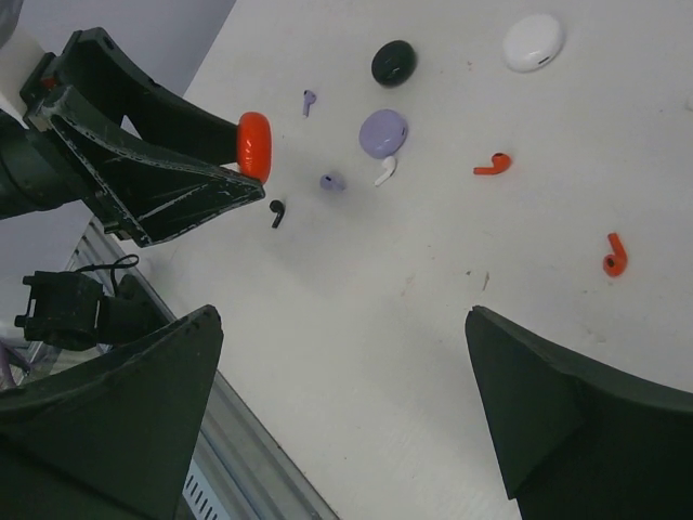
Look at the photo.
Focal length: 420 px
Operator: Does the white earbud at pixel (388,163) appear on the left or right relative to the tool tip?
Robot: right
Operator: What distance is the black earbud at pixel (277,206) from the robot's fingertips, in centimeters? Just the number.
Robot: 35.4
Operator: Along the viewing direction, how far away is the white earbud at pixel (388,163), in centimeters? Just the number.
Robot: 41.3
